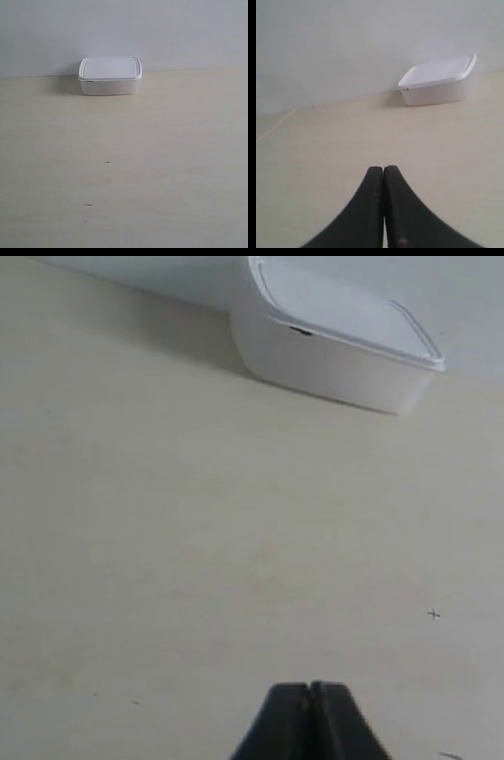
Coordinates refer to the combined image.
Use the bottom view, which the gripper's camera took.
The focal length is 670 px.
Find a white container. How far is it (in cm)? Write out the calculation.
Location: (332, 337)
Endpoints: (231, 305), (435, 377)
Span in pixels = √((435 - 231)² + (377 - 305)²) = 216 px
Physical span ≈ 19.5 cm
Depth = focal length · physical span / span in pixels = 670 · 19.5 / 216 = 60.5 cm
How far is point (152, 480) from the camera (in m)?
0.422
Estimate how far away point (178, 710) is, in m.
0.307
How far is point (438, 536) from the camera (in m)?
0.508
